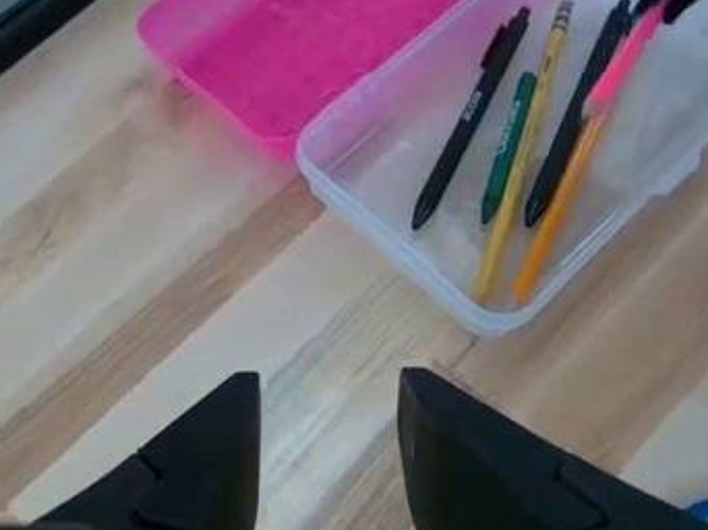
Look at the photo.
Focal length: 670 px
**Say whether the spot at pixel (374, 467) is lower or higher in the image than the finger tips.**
The spot at pixel (374, 467) is lower in the image.

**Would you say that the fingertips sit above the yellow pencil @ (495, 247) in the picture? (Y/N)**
N.

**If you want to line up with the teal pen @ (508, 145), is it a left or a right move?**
Relative to my fingers, the teal pen @ (508, 145) is on my right.

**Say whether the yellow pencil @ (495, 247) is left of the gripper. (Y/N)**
N

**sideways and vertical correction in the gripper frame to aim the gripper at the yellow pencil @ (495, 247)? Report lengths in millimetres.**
In the end effector's frame, pointing the fingers straight at the yellow pencil @ (495, 247) calls for a shift of 91 mm to the right and 32 mm down.

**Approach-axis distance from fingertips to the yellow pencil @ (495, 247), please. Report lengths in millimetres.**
The forward distance from the fingertips along the gripper's axis to the yellow pencil @ (495, 247) is 196 mm.

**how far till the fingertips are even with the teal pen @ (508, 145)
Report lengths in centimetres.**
The gripper's remaining advance to be level with the teal pen @ (508, 145) is 23 cm.

